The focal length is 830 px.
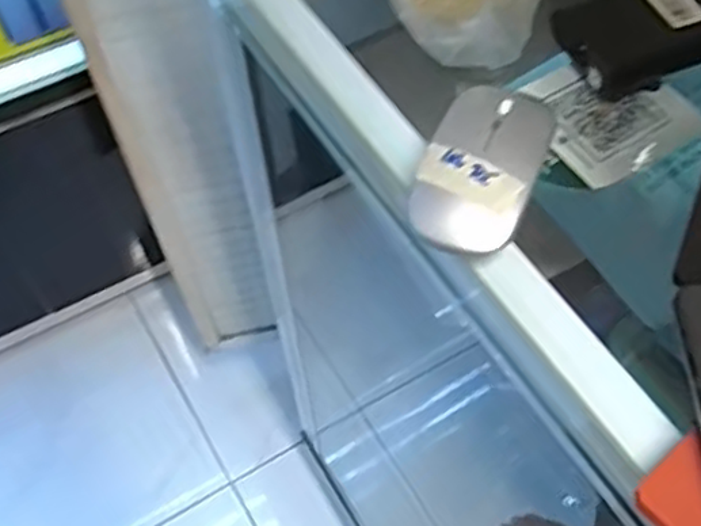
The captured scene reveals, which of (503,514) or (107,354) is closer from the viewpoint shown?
(503,514)

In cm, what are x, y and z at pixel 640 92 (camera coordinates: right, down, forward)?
(16.3, -9.6, 46.0)

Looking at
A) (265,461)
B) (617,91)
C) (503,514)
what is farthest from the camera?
(265,461)

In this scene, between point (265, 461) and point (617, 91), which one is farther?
point (265, 461)

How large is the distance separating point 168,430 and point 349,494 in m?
0.398

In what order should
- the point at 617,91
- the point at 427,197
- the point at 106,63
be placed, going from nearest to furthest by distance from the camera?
the point at 427,197
the point at 617,91
the point at 106,63

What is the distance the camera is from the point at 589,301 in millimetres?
562

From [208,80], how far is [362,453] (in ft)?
2.166

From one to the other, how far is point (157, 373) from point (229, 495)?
10.12 inches

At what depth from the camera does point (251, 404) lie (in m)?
1.452

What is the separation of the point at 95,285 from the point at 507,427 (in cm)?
78.0

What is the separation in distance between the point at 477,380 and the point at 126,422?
0.660m

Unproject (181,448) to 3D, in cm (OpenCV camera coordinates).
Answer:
(-30.5, 33.3, 151.1)

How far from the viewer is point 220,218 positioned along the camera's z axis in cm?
110.7

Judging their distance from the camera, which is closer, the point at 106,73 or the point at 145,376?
the point at 106,73

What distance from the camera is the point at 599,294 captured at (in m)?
0.560

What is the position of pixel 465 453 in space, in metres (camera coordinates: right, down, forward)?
(0.181, 0.299, 1.298)

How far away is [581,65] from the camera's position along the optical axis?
0.464m

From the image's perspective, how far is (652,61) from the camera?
45.4cm

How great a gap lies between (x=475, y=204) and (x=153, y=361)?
3.940 ft

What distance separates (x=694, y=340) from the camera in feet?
1.132

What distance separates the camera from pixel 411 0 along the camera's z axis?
0.474 metres

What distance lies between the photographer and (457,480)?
4.235 feet
